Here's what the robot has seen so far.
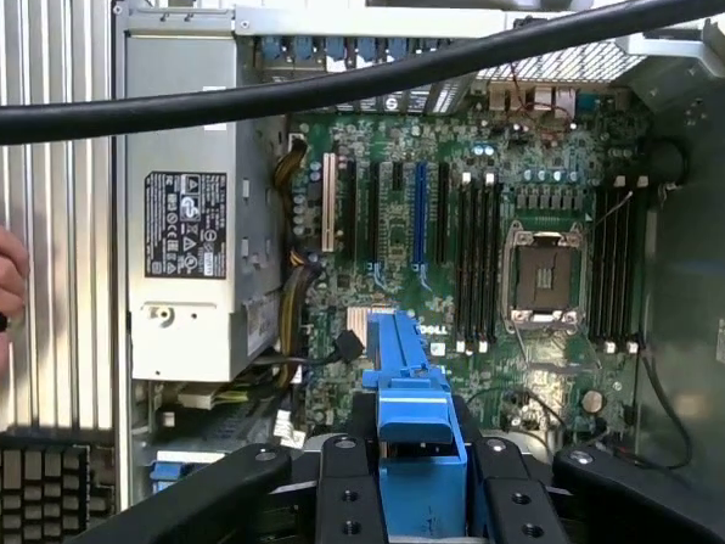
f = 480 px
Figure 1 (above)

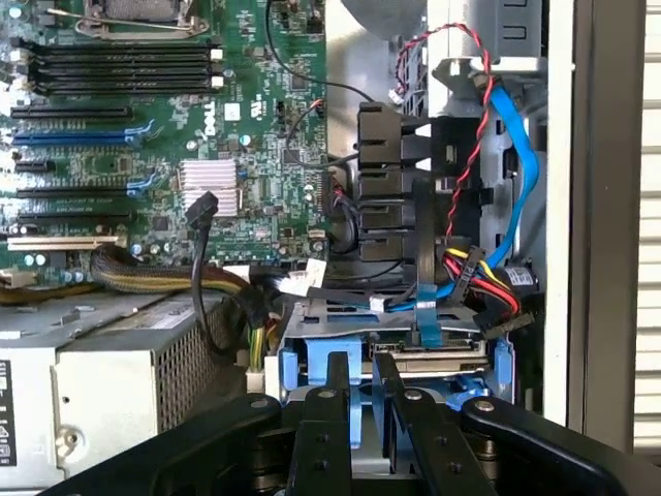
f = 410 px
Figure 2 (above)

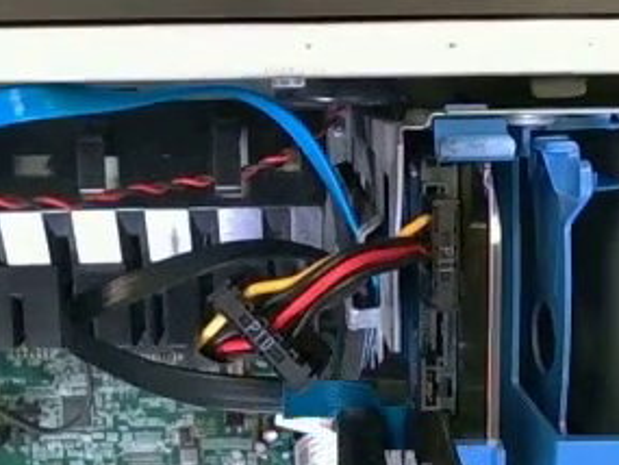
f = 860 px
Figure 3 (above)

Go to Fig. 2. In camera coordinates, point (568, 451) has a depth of 84 millimetres.
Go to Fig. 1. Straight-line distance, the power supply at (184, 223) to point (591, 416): 396 millimetres.
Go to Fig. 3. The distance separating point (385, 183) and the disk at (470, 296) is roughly 40 millimetres.
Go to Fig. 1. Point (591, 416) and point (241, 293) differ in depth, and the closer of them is point (241, 293).
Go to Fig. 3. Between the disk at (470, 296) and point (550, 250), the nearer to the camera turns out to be the disk at (470, 296).
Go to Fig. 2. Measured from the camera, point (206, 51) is 316 millimetres away.
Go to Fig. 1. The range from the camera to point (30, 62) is 459 millimetres.
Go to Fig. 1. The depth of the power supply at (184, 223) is 293 millimetres.
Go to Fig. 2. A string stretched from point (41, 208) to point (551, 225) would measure 364 millimetres.
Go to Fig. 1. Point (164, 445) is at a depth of 328 millimetres.
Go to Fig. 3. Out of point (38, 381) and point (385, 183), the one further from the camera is point (38, 381).
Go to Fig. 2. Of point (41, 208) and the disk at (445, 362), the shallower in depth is the disk at (445, 362).
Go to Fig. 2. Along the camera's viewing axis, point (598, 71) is 178 millimetres out.
